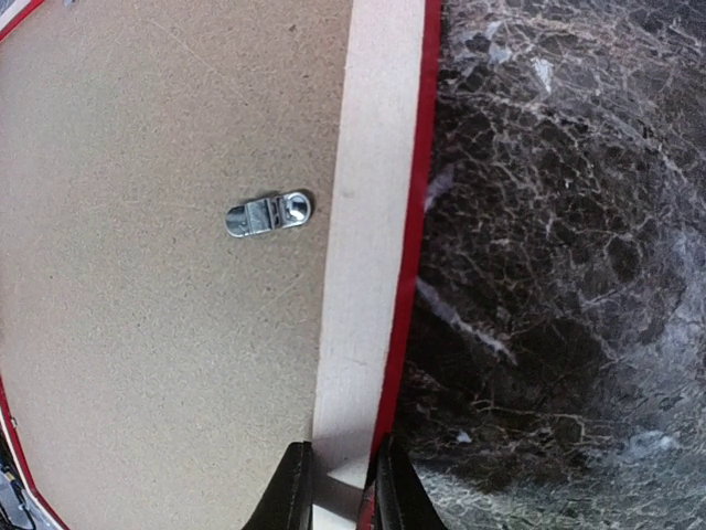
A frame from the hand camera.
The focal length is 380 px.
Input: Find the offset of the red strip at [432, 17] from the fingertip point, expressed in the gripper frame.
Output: 2.2 centimeters to the right, 10.9 centimeters up and 3.4 centimeters forward
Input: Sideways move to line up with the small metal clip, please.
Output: 1.4 centimeters to the left
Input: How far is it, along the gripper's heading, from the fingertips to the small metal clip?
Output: 2.4 centimeters
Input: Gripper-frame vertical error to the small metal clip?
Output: 6.1 centimeters up
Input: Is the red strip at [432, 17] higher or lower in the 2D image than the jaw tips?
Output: higher
